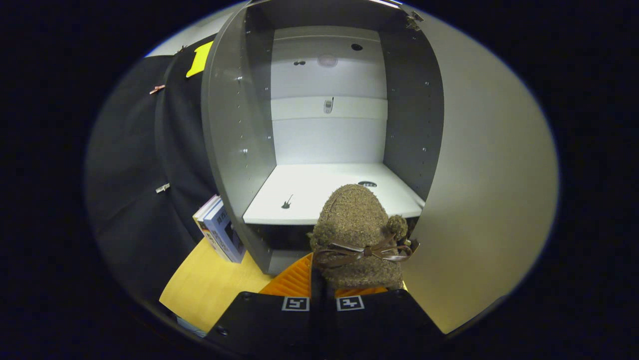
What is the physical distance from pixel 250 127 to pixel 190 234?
3.262 ft

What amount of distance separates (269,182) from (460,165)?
39.0 cm

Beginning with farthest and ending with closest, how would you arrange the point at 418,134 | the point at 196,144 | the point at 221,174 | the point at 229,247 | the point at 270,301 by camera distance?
the point at 196,144, the point at 229,247, the point at 418,134, the point at 221,174, the point at 270,301

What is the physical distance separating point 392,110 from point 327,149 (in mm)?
241

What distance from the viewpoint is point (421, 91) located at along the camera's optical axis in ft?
0.753

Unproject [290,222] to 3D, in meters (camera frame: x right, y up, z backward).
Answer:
(-0.054, -0.068, -0.259)

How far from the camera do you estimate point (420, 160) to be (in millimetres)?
298

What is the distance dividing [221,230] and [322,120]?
0.478 metres

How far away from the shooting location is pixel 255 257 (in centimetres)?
29.9

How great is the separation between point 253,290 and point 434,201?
542 millimetres

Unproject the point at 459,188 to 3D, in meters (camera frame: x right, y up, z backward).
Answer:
(0.194, -0.003, -0.176)

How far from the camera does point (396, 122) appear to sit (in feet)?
1.246

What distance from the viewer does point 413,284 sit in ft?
0.884

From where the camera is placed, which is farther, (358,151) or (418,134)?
(358,151)

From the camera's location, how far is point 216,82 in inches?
5.73

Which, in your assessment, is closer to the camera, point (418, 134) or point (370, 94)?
point (418, 134)

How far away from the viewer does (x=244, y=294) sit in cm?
6.3

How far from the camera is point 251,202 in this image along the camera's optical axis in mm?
301

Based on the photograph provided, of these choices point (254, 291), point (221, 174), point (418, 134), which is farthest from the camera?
point (254, 291)

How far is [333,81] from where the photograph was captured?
377 millimetres

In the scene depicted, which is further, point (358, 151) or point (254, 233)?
point (358, 151)

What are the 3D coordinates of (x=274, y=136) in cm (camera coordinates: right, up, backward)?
(-15.0, 17.5, -46.6)

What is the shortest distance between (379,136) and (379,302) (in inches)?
19.67
